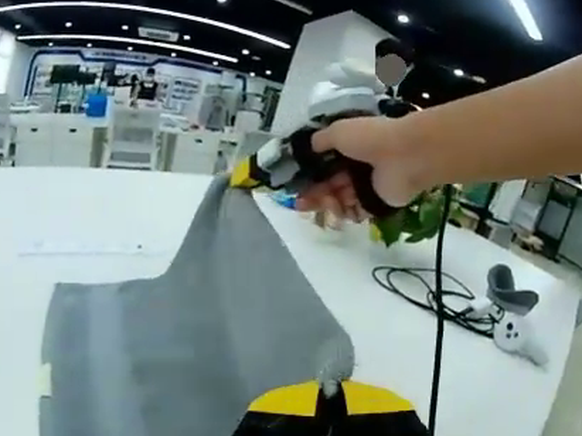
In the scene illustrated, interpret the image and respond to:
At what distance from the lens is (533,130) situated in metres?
0.138

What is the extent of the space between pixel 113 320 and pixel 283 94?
13.315ft

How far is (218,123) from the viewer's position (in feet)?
11.037

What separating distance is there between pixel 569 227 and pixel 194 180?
6852mm

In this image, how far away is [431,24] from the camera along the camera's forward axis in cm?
276.3

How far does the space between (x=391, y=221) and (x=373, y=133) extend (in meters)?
0.439

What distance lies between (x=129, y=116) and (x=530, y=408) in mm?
2993

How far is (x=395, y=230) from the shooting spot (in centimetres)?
63.0

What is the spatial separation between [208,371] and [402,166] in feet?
0.855

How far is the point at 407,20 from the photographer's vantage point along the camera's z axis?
9.506 ft

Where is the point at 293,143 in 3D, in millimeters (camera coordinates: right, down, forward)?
(1, -72, 288)

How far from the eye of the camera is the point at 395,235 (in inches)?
25.04

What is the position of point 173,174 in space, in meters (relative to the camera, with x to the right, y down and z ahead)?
(-0.428, -0.160, 1.025)

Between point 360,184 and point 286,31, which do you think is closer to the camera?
point 360,184

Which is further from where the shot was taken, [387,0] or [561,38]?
[387,0]

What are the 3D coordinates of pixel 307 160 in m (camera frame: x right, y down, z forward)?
(0.016, -0.056, 0.292)

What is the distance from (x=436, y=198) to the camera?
63.2 centimetres

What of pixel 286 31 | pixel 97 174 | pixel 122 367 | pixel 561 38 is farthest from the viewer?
pixel 286 31

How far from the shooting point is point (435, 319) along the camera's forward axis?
0.489 meters

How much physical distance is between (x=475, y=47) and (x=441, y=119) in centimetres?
392.4

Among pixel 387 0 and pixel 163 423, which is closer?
pixel 163 423

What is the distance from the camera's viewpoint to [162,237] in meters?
0.550

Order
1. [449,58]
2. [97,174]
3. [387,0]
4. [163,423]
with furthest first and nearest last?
1. [449,58]
2. [387,0]
3. [97,174]
4. [163,423]
